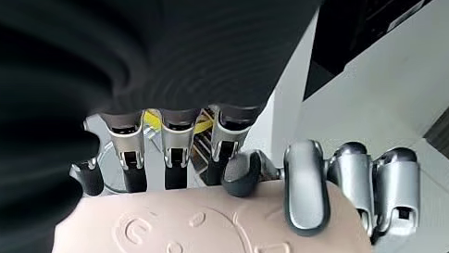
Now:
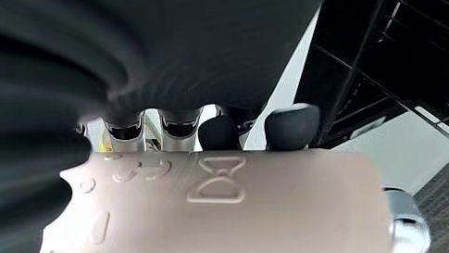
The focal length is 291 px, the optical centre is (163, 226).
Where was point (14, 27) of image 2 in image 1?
on the gripper
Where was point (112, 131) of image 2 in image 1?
on the gripper
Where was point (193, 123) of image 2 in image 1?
on the gripper
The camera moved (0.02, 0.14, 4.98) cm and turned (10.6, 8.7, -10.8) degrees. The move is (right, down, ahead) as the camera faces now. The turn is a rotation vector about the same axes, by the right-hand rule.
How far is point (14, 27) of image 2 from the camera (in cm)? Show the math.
In image 1: it moves with the camera, so can't triangulate
Depth ≈ 4.5 cm
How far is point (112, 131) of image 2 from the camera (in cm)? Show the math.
In image 1: it moves with the camera, so can't triangulate
Depth ≈ 13.5 cm
